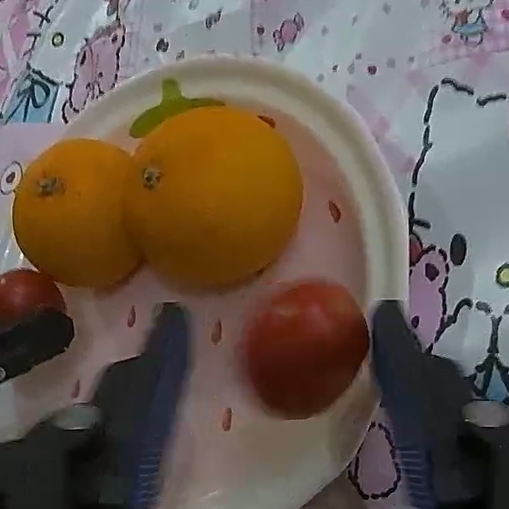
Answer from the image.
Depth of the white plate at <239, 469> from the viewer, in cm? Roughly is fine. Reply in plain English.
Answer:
Relative to the camera, the white plate at <239, 469> sits at a depth of 16 centimetres.
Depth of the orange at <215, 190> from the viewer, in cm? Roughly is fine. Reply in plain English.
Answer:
Relative to the camera, the orange at <215, 190> sits at a depth of 16 centimetres.
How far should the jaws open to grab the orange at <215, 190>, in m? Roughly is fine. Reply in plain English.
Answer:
To grasp the orange at <215, 190>, the gripper must open about 0.06 metres.
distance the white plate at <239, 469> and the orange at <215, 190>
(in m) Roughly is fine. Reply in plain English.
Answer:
Measured in 3D, the distance from the white plate at <239, 469> to the orange at <215, 190> is 0.09 metres.
